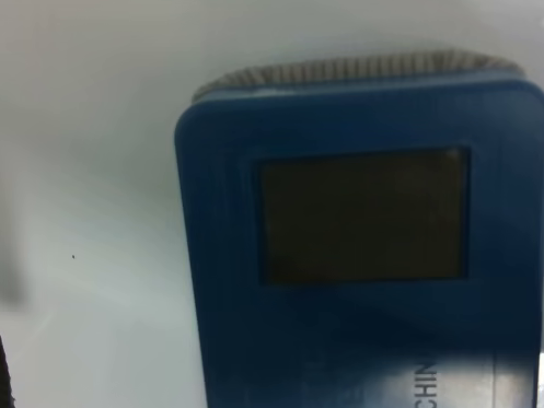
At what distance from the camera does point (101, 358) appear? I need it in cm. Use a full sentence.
Point (101, 358) has a depth from the camera of 13.9 cm.
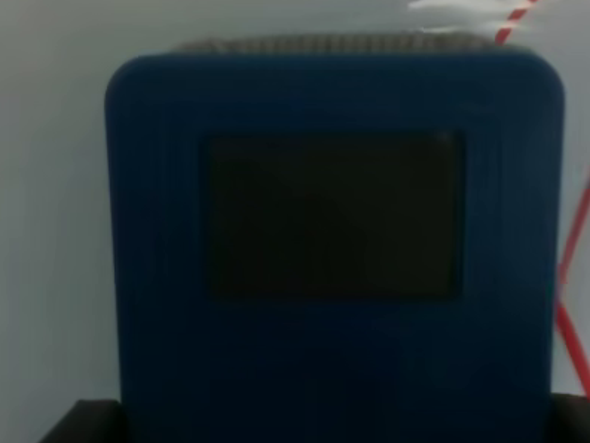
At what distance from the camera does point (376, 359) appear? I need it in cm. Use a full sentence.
Point (376, 359) has a depth from the camera of 10.7 cm.
